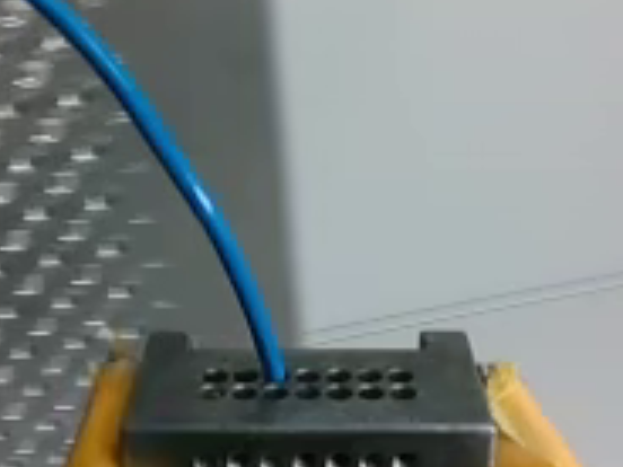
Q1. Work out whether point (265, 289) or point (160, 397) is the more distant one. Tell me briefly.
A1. It would be point (265, 289).

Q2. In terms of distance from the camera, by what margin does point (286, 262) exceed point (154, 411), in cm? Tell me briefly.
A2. Approximately 24.4 centimeters.

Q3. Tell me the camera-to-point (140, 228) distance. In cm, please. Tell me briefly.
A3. That's 34.7 centimeters.

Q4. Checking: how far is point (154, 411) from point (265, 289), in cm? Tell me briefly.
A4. It's about 25.1 centimeters.

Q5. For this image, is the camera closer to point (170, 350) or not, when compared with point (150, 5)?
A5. Yep.

